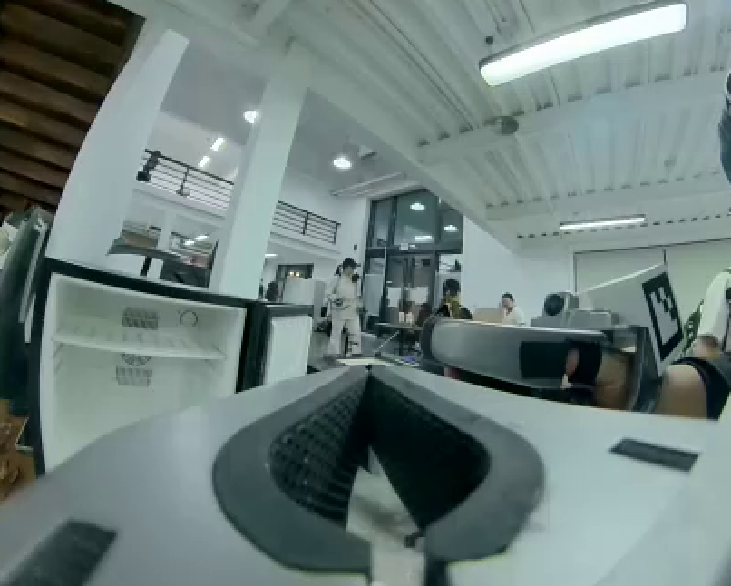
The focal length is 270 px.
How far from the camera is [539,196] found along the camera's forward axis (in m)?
3.277

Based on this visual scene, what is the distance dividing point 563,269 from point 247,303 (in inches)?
226.29

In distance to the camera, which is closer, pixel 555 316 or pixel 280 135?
pixel 555 316

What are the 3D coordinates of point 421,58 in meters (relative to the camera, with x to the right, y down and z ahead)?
(0.406, -1.588, 1.430)

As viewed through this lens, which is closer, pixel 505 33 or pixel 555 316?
pixel 555 316

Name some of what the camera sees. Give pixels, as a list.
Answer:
- thin white shelf (138, 345)

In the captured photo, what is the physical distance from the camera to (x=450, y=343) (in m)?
0.148

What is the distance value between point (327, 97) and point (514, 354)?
2.131m

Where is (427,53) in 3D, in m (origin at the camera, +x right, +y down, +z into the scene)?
(0.436, -1.591, 1.379)

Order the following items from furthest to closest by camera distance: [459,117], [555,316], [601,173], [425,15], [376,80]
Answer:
[601,173]
[459,117]
[376,80]
[425,15]
[555,316]

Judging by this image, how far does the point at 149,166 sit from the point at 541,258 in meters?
8.848

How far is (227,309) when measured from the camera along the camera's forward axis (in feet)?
1.850

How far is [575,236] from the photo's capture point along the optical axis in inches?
175.85

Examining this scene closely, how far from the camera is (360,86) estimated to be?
5.844 feet

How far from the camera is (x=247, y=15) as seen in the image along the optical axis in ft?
3.548

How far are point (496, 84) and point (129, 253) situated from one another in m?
2.425

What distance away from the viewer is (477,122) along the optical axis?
79.01 inches

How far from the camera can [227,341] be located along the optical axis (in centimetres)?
60.0
